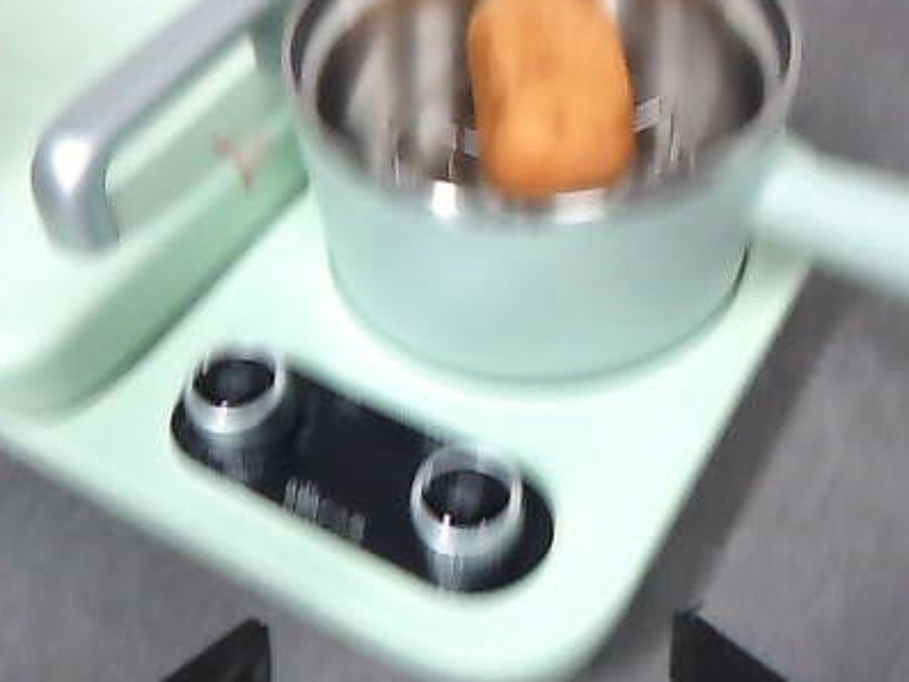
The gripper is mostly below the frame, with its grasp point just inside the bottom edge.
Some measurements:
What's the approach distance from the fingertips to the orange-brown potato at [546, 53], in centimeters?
22.7
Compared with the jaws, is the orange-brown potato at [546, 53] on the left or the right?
right
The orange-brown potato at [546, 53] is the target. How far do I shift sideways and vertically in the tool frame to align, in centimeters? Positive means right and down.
(2.4, -5.8)
